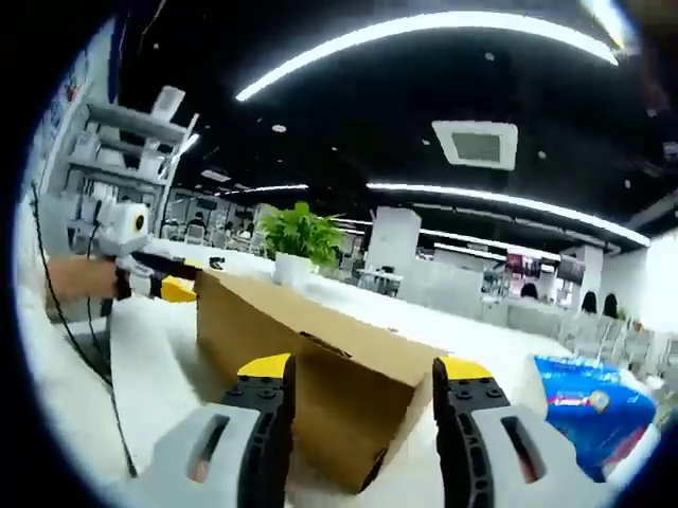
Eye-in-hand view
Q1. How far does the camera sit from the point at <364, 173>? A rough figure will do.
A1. Approx. 4.1 metres.

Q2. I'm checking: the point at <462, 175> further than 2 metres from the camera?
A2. Yep.

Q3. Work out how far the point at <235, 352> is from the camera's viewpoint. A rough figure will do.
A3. Approx. 0.2 metres.

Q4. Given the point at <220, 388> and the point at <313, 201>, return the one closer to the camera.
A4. The point at <220, 388>.

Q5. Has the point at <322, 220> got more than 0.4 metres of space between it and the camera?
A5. Yep.

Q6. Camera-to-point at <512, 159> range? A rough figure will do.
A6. Approx. 2.3 metres.

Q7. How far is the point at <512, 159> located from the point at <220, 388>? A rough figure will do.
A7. Approx. 3.5 metres.

